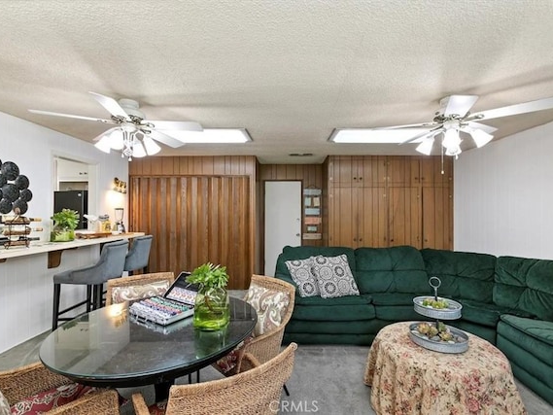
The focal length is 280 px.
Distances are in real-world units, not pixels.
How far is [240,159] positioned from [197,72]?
292cm

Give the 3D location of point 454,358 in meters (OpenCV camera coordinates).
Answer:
(1.15, 0.98, 1.77)

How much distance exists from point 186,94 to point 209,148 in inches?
77.1

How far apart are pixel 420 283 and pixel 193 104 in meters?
3.19

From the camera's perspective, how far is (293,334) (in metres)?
2.92

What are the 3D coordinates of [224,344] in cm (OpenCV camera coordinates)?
(-26, 69, 140)

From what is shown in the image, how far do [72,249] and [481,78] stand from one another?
4.72 m

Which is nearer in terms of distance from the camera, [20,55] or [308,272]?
[20,55]

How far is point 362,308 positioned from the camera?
9.43ft

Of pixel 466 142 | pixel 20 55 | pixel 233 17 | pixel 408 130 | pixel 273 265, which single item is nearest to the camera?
pixel 233 17

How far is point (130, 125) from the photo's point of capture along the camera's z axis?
2.34 m

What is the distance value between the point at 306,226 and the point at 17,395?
191 inches

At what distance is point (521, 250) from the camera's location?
3406mm

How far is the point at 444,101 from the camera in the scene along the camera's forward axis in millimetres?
2231

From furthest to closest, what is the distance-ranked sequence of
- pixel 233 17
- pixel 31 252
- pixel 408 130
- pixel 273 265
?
1. pixel 273 265
2. pixel 408 130
3. pixel 31 252
4. pixel 233 17

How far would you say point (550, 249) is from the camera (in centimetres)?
302

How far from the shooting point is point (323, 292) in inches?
122

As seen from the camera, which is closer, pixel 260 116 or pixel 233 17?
pixel 233 17

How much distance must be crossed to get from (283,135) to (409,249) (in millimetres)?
2215

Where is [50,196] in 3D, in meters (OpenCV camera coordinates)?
(-2.71, -0.13, 3.40)

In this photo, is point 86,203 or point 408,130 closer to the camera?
point 408,130

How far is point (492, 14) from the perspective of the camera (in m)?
1.36

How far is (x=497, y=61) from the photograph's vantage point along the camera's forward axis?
177cm
